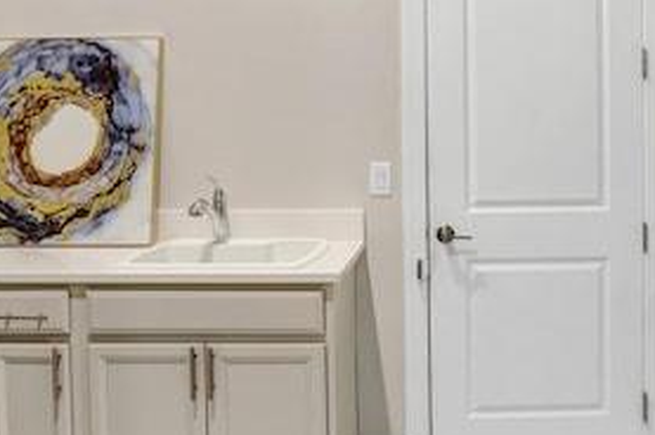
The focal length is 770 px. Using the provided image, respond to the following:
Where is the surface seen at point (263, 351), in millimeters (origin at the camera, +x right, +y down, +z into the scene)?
(-165, 372, 2355)

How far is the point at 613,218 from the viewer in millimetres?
2650

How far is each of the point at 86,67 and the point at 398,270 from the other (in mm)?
1332

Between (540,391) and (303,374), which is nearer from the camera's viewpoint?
(303,374)

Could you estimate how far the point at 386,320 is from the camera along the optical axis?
285cm

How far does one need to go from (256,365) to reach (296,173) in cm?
75

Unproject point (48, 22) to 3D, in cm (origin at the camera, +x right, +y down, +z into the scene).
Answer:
(-98, -72, 297)

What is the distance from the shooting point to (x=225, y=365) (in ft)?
7.83

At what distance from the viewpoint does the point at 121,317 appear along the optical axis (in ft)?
7.99

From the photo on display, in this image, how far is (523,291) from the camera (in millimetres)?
2742

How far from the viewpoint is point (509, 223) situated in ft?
8.89

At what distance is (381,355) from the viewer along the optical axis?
2.87m

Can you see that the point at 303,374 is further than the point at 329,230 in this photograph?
No

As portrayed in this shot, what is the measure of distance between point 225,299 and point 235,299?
0.09 ft

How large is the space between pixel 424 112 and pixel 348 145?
298 mm

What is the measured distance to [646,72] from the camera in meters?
2.56

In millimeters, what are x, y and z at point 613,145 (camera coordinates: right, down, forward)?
(1017, -251, 2613)

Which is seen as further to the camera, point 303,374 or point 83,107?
point 83,107

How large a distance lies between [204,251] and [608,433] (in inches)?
61.9

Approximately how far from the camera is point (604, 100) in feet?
8.52

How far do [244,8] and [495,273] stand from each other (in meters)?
1.31
